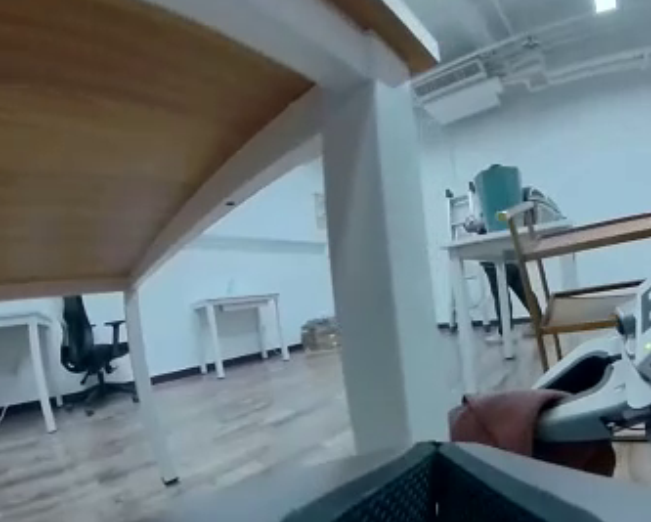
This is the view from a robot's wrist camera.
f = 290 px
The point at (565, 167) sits 2.55 m from the camera.
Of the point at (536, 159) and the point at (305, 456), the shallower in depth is the point at (305, 456).
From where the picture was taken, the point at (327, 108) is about 0.21 m away.
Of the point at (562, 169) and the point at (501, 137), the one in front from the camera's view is the point at (562, 169).
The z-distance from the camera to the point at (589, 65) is 1.97 m.
